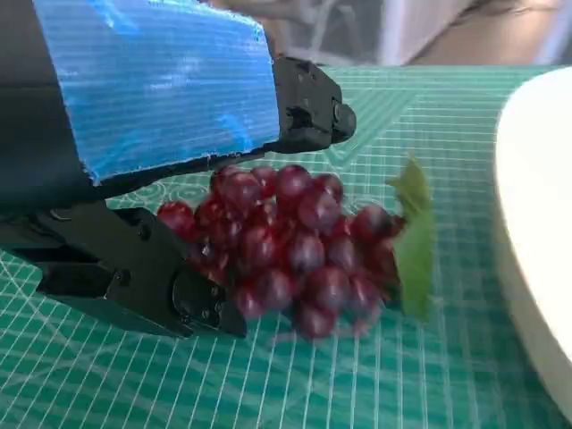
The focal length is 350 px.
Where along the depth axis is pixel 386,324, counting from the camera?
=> about 16.5 cm
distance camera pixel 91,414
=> about 14.9 cm
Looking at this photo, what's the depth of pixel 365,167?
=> about 24.0 cm
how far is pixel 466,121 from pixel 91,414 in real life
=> about 29.6 cm
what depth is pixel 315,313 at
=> about 14.1 cm
